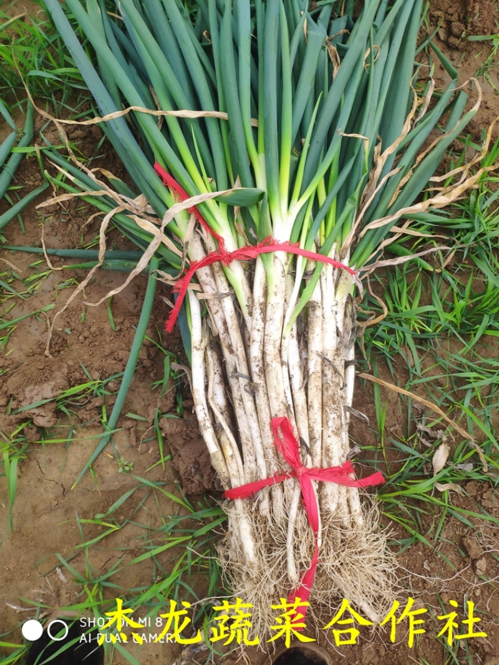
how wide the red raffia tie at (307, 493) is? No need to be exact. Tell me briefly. Around 22cm, I'd say.
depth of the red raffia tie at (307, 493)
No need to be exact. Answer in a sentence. It's 89cm away.
